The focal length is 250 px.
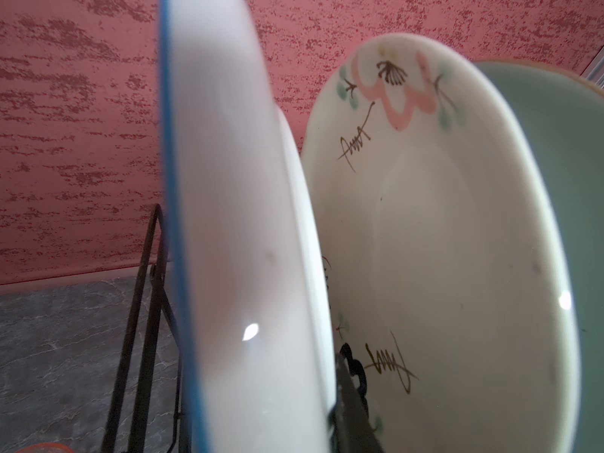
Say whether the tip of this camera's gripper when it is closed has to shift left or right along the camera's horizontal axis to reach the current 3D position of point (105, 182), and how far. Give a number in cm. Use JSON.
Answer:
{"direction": "left", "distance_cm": 26.2}

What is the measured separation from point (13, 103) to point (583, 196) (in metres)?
0.436

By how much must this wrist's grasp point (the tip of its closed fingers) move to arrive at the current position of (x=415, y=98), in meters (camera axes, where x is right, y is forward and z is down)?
(0.033, -0.015, -0.088)

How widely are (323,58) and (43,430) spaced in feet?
1.693

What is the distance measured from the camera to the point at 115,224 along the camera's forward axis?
39.6 centimetres

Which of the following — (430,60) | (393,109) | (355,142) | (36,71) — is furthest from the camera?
(36,71)

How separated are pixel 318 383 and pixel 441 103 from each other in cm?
7.6

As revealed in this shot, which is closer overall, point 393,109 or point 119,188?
point 393,109

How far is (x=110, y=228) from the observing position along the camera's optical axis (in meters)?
0.399

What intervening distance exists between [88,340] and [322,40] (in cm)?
47.9

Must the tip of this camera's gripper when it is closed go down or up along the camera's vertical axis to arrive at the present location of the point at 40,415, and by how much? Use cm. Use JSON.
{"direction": "down", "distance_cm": 15.3}

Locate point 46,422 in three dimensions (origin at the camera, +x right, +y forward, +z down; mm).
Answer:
(-290, 302, 209)

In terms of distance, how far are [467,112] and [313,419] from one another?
0.255 ft

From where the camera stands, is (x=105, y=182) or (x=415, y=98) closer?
(x=415, y=98)

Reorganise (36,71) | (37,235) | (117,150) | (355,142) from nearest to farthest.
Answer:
(355,142), (36,71), (117,150), (37,235)

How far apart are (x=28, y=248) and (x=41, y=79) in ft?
0.834

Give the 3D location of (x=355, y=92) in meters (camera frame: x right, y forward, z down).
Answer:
(0.024, 0.112, -0.056)

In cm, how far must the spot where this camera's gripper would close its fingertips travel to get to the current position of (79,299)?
45.7

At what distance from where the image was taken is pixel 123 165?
0.336 metres

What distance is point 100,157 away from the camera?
0.322 meters

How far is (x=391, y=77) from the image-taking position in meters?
0.088

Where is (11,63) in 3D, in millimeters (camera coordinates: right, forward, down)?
(-268, 244, -140)

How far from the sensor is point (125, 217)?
0.392 metres

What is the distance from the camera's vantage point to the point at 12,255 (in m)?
0.386

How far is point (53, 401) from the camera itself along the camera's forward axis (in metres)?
0.316

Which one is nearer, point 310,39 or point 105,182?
point 310,39

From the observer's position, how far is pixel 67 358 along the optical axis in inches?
13.65
